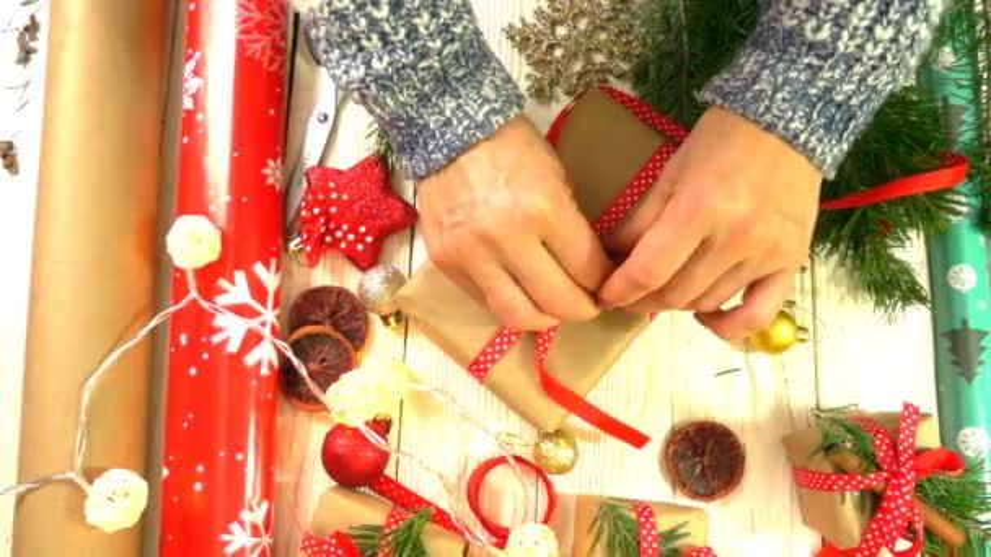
So how far away from us is the gray knitted cuff @ [449, 108] in this picture?
(A) 651 millimeters (B) 2210 millimeters (C) 1199 millimeters (D) 4072 millimeters

A

Between the red star ornament @ [351, 212] and the red bauble @ [354, 455], how far is it?
(A) 79 millimeters (B) 325 millimeters (C) 160 millimeters (D) 39 millimeters

C

Give the depth of the red fabric ribbon spool @ [478, 489] relative to the camera.
(A) 1814 millimeters (B) 839 millimeters (C) 388 millimeters (D) 3920 millimeters

B

Which is nearer to us in this shot, the red star ornament @ [351, 212] or the spot at pixel [444, 140]?
(A) the red star ornament @ [351, 212] (B) the spot at pixel [444, 140]

B

